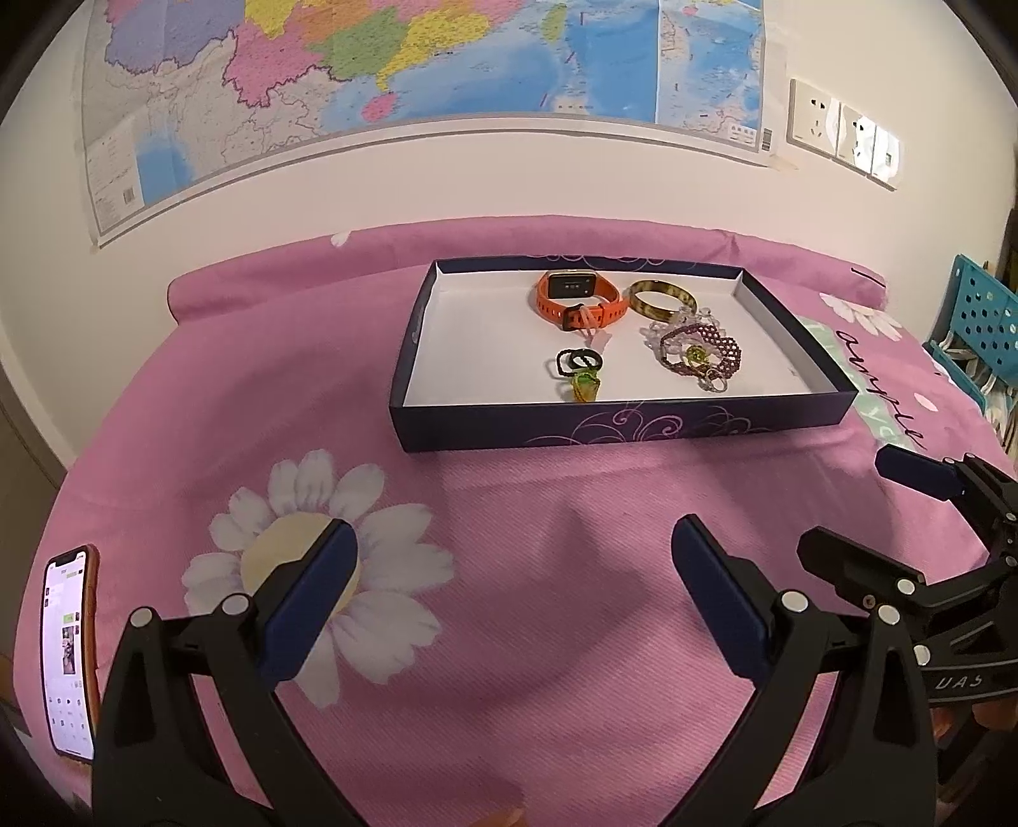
Input: What width must the gripper clear to close on the orange watch (cm)? A rough figure will do.
Output: 7
Input: I'm trying to figure out if the orange watch or the pink bedspread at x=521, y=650 is closer to the camera. Which?
Output: pink bedspread
Input: Distance, the pink bedspread at x=521, y=650 to the orange watch at x=557, y=282 (cm)? A rough figure will do.
Output: 27
